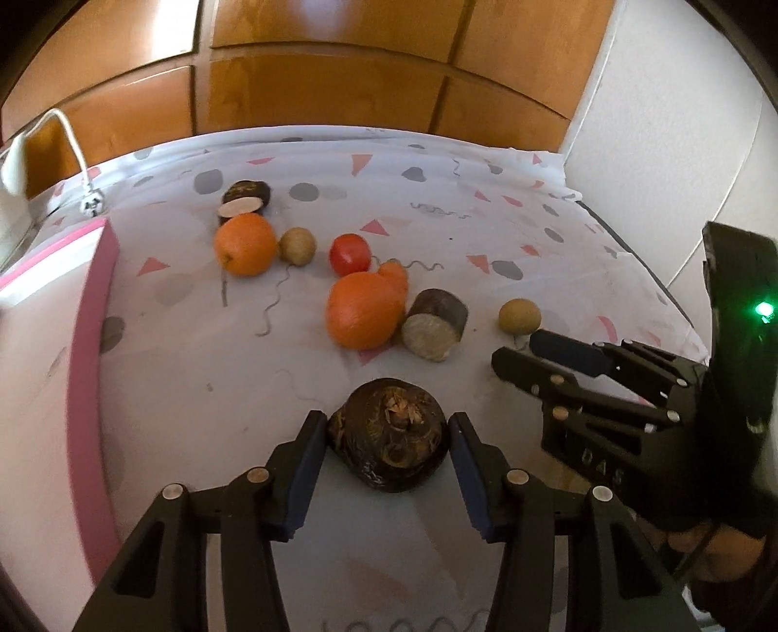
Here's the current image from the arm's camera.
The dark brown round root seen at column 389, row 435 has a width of 4.3 cm.
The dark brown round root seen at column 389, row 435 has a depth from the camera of 10.2 cm.
